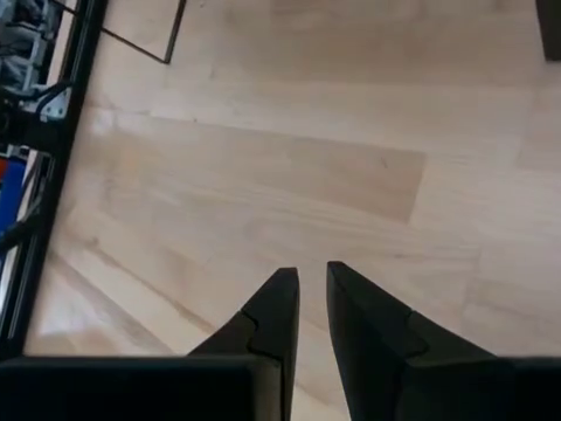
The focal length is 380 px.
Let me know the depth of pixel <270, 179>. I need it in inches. 13 in.
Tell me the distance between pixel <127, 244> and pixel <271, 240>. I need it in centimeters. 23 cm.
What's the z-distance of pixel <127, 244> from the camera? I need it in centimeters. 47 cm.
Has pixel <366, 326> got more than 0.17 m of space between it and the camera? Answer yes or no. No.
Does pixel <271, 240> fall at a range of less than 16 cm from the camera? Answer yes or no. No.
